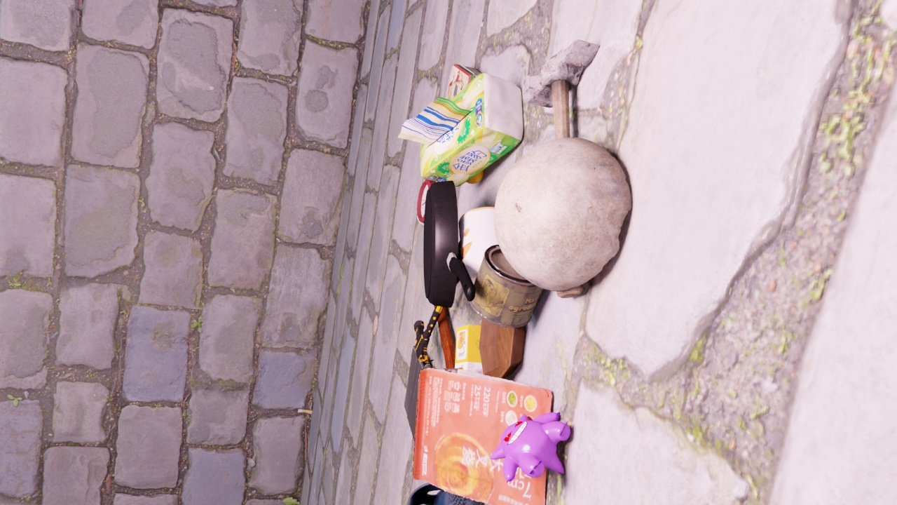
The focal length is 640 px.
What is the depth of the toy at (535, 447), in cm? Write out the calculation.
Edges: (490, 458), (559, 458)
Real size ≈ 8.2 cm
Apparent size = 559 - 490 = 69 px
Depth = focal length · real size / apparent size = 640 · 8.2 / 69 = 76.1 cm
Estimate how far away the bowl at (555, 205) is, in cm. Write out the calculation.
Edges: (562, 138), (562, 290)
Real size ≈ 17.2 cm
Apparent size = 290 - 138 = 152 px
Depth = focal length · real size / apparent size = 640 · 17.2 / 152 = 72.4 cm
